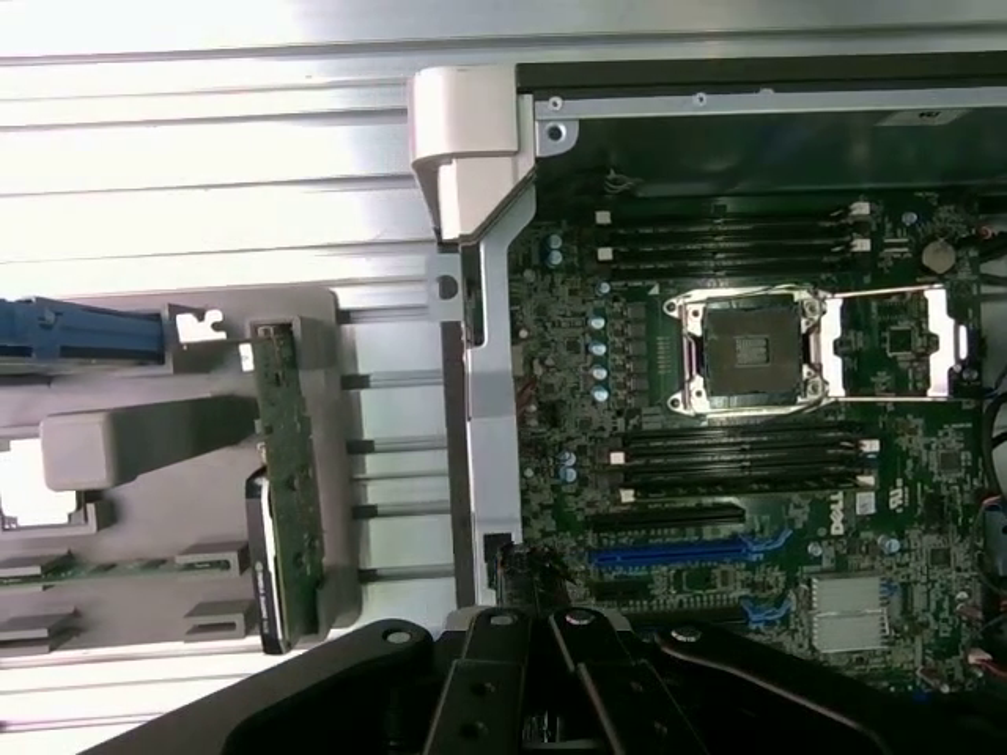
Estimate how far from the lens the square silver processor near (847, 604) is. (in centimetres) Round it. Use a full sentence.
Seen from the camera, the square silver processor near (847, 604) lies at a depth of 36 centimetres.
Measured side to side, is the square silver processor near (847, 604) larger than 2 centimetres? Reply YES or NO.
YES
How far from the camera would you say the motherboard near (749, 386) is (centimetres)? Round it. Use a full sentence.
The motherboard near (749, 386) sits 36 centimetres from the camera.
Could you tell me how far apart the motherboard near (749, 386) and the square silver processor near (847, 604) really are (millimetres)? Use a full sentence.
The actual distance between the motherboard near (749, 386) and the square silver processor near (847, 604) is close to 143 millimetres.
